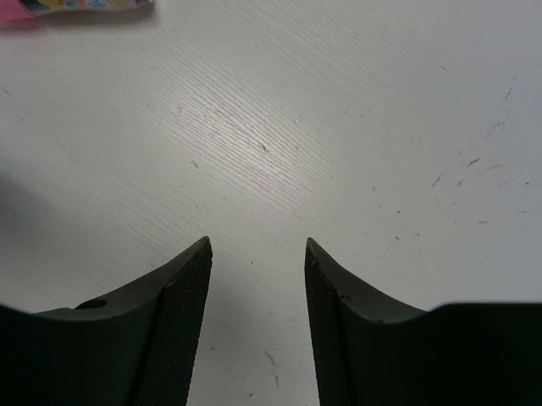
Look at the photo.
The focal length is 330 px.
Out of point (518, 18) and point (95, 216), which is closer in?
Point (95, 216).

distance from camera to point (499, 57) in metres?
0.327 m.

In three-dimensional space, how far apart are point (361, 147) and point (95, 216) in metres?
0.242 m.

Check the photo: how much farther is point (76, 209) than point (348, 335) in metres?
0.208 m.

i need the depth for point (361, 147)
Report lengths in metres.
0.308 m.

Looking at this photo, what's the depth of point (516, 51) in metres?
0.330 m.

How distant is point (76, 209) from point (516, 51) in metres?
0.441 m.

